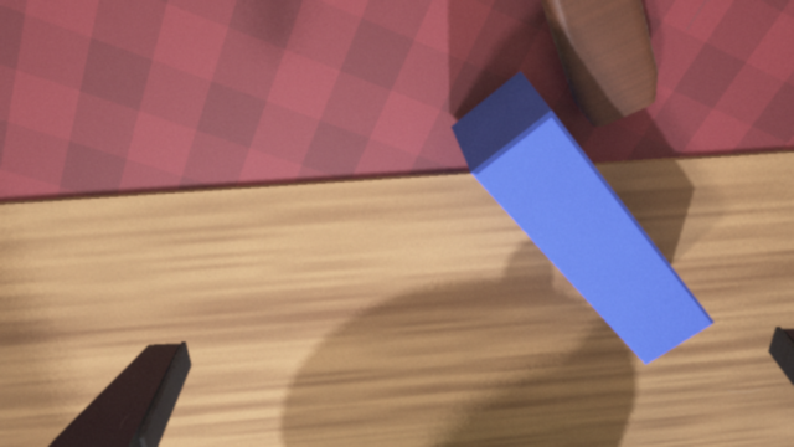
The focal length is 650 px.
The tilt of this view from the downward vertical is 33 degrees.
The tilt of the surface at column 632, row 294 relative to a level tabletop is 0 degrees.
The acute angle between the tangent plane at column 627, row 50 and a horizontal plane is 0 degrees.
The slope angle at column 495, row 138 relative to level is 90 degrees.
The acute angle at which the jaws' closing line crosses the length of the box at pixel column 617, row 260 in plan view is 52 degrees.
